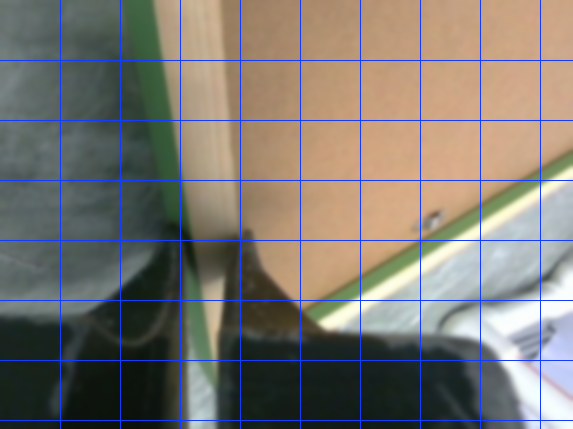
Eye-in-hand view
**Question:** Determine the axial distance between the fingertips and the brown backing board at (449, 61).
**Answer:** roughly 6.4 centimeters

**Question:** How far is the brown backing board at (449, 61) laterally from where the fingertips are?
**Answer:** right by 8.5 centimeters

